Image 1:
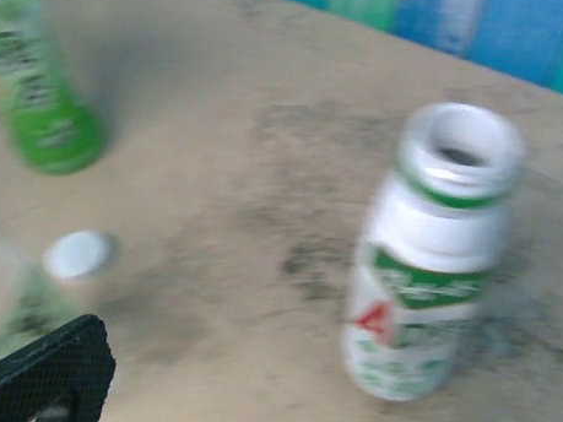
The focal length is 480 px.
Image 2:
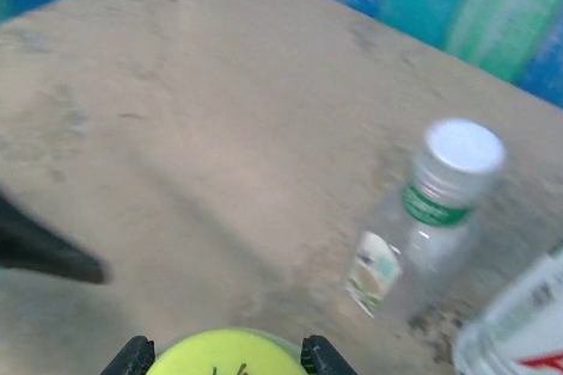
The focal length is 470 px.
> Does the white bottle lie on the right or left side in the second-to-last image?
Right.
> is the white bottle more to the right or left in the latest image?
Right.
